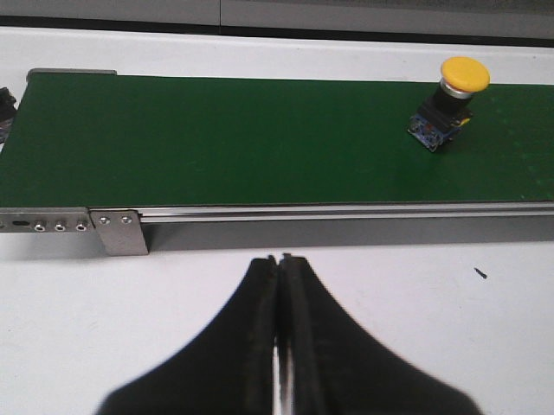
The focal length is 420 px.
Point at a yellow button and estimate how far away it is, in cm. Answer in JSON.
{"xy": [464, 73], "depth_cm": 32.8}
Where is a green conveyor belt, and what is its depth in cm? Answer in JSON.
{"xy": [97, 140], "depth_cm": 34.9}
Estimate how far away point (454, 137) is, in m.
0.39
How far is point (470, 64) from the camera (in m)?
0.33
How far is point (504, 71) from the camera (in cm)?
57.4
